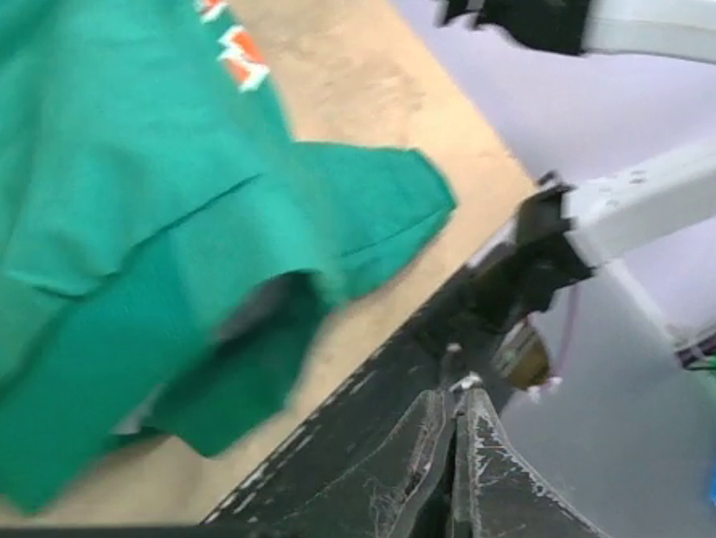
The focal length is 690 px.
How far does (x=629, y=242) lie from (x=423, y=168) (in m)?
0.24

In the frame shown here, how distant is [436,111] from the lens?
83.1 cm

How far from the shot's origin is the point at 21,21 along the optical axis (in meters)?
0.46

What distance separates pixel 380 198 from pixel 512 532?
0.59m

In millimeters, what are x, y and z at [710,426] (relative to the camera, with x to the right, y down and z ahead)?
(459, 206, 831)

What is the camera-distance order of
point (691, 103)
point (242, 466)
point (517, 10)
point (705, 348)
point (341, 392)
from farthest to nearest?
1. point (705, 348)
2. point (691, 103)
3. point (341, 392)
4. point (242, 466)
5. point (517, 10)

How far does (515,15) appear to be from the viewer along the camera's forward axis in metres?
0.43

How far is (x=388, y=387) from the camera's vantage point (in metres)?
0.58

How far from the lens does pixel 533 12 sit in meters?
0.42

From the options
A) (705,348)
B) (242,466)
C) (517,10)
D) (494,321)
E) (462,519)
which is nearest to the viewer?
(462,519)

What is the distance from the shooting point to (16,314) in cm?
33.0

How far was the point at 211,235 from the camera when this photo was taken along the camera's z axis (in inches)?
13.35

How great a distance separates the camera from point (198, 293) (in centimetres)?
33.9

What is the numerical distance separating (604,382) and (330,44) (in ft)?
1.58

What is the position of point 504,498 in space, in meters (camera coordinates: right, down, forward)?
(0.018, 0.028, 0.083)

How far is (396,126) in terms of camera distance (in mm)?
770

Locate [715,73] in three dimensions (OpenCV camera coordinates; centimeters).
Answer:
(40.6, -22.5, 73.2)

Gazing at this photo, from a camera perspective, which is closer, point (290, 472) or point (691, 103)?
point (290, 472)

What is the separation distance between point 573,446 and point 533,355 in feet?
0.33

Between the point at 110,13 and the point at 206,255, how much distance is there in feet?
0.53

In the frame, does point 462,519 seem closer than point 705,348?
Yes

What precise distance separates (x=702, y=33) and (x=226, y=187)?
307 mm

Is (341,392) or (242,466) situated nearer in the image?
(242,466)
